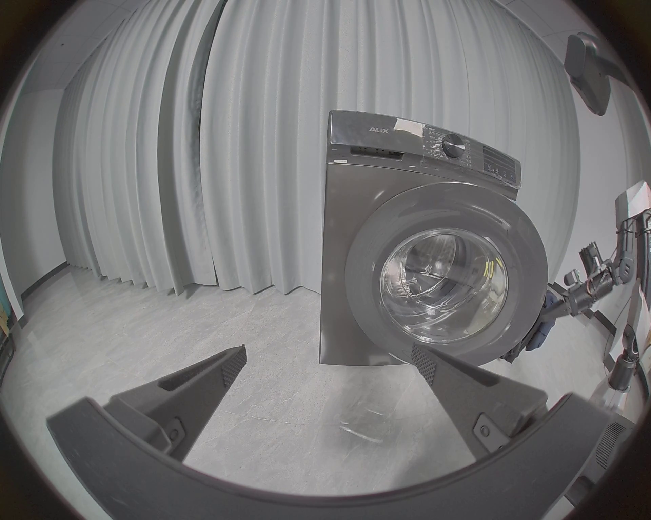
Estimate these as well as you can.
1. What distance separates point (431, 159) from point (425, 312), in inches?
Roughly 18.2 in.
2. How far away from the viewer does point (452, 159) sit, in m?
Looks like 0.325 m.
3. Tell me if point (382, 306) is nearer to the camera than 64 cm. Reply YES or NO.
YES
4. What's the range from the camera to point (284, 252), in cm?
Approximately 99.3 cm.
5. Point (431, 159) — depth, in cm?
Depth: 33.4 cm.
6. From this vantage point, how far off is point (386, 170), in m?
0.358 m or so.
